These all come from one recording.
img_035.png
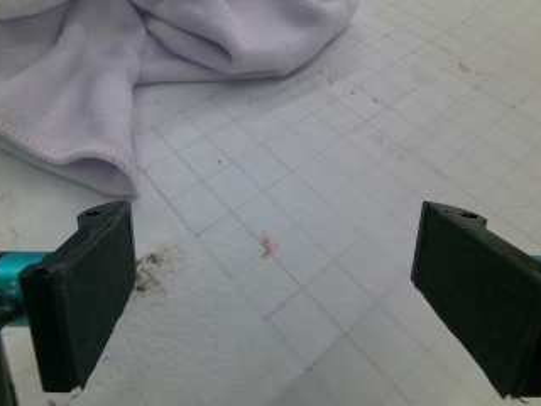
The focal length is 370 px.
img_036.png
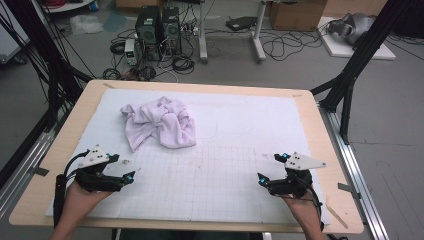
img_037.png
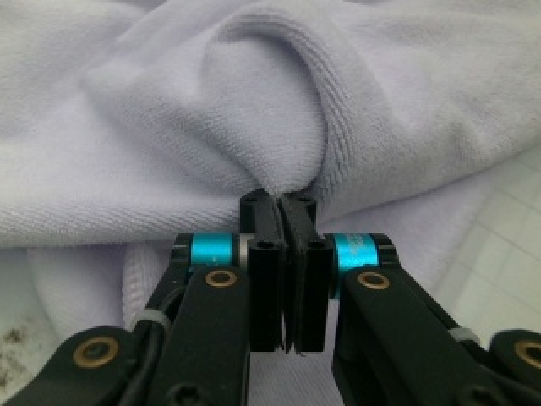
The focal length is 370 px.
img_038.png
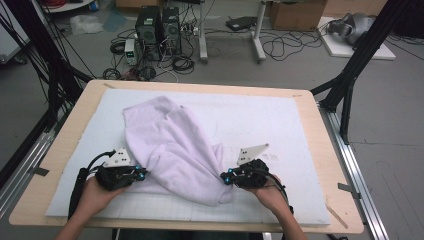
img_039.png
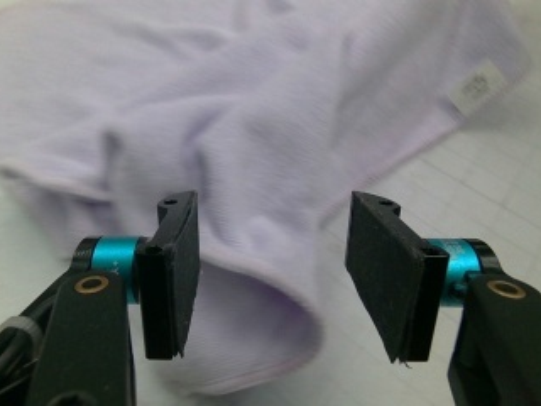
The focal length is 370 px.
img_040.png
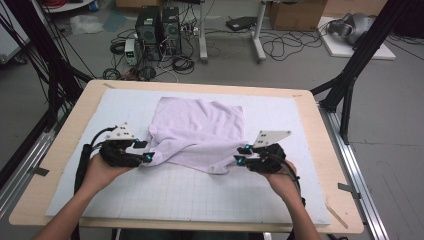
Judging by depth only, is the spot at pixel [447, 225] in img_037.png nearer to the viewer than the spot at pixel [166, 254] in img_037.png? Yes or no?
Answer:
no
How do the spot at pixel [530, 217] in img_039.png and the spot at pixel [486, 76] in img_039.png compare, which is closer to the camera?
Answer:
the spot at pixel [530, 217] in img_039.png
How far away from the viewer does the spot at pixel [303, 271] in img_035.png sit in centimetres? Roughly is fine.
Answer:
16 cm
